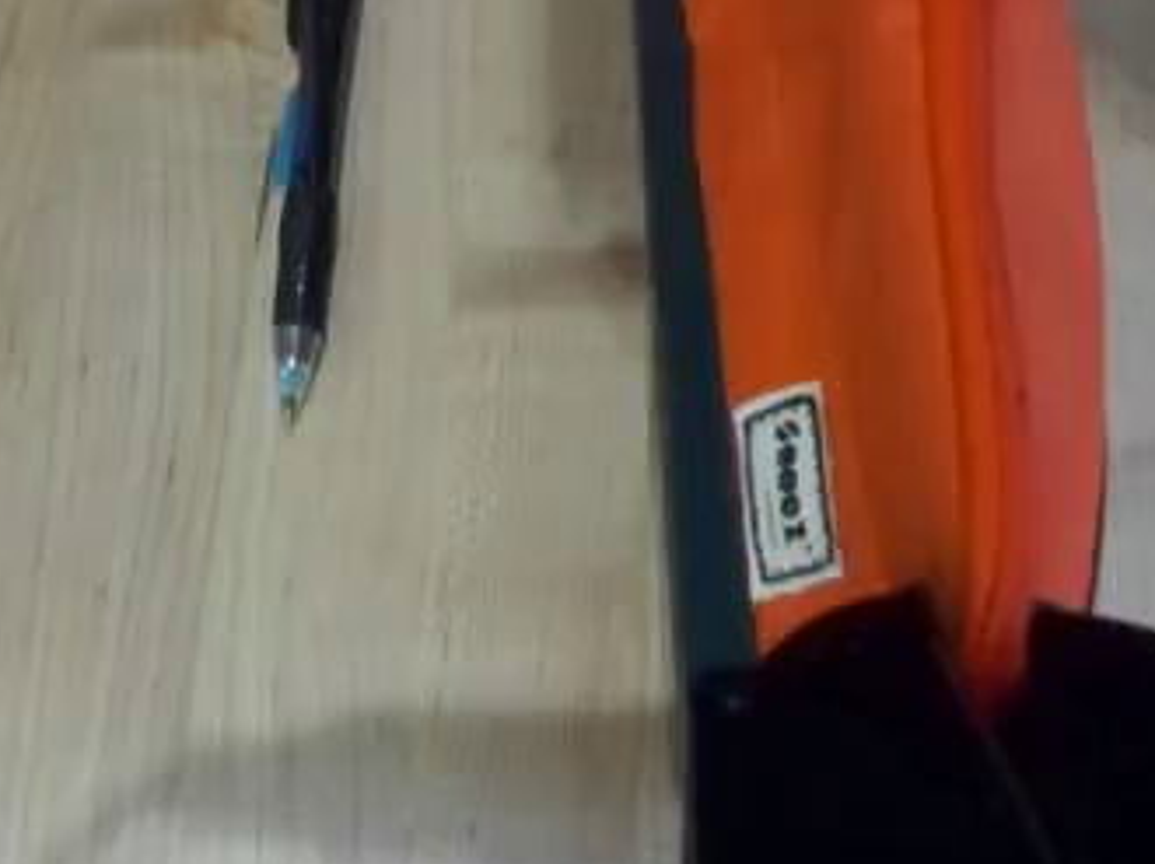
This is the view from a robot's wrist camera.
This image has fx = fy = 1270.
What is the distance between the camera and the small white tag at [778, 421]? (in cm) It's 22.8 centimetres away.
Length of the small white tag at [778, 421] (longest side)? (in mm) Roughly 36 millimetres.
